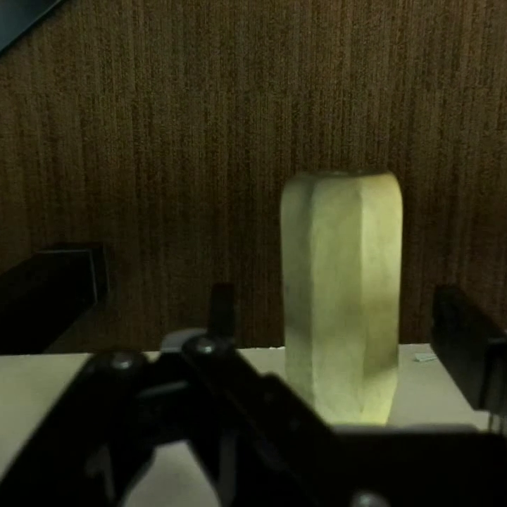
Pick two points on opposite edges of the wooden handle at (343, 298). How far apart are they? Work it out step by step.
Real size ~ 3.2 cm
Endpoints: (283, 298), (399, 298)
Size in pixels = 399 - 283 = 116 px
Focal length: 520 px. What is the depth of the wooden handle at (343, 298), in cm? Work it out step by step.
Depth = focal length * real size / size in pixels = 520 * 3.2 / 116 = 14.3 cm
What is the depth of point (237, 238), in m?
1.002
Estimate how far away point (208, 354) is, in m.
0.118
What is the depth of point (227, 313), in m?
0.145
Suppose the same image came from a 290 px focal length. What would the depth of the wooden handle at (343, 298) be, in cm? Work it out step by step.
Depth = focal length * real size / size in pixels = 290 * 3.2 / 116 = 8.0 cm
